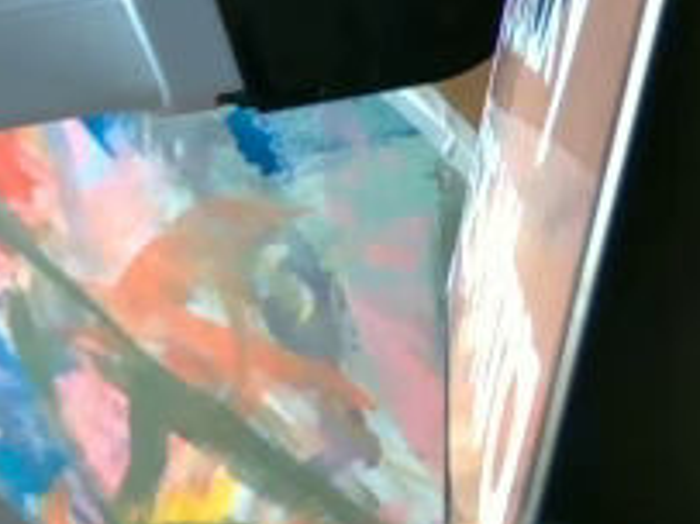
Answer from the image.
Please report the distance between the lens and the point at (425,280).
Answer: 95.5 centimeters
Report the point-to-point distance between the point at (425,280) and the point at (287,149).
Answer: 15.8 centimeters
Please tell me the depth of the point at (81,515) as seen from the camera.
Answer: 131.0 centimeters
Depth ordering question: the point at (22,353) in front of the point at (339,170) relative to the camera? Yes or no?
Answer: No
Let me know the depth of the point at (401,380).
Answer: 102.5 centimeters
Which has the larger depth value, the point at (143,87) or the point at (287,149)?
Answer: The point at (287,149)
